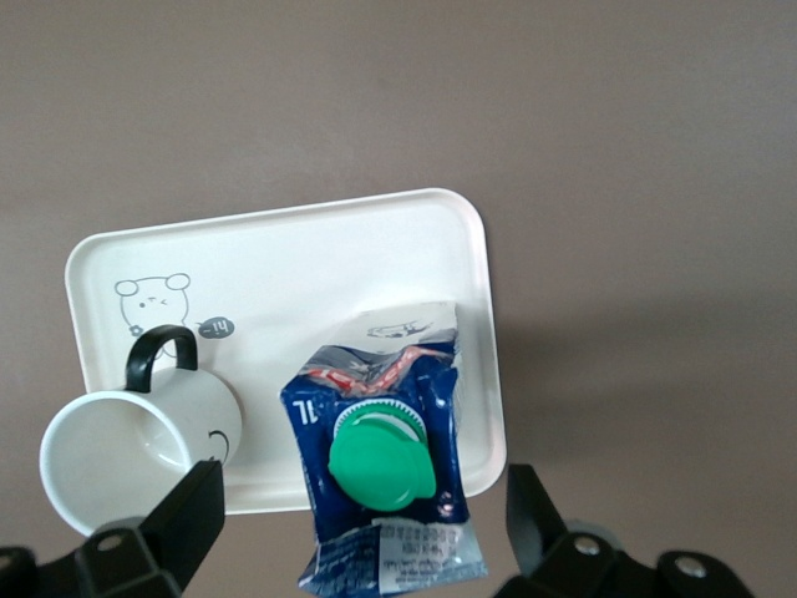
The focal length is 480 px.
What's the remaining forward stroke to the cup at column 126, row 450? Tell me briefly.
6.9 inches from the fingertips.
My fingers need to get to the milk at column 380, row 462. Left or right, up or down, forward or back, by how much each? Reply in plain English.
0.2 inches to the right, 0.5 inches up and 0.7 inches back, gripper frame.
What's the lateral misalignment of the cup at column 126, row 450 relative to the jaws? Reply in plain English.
Roughly 7.3 inches to the left for the cup at column 126, row 450.
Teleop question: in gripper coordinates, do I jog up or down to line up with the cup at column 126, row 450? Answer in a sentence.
In the tool frame, the vertical direction toward the cup at column 126, row 450 is down.
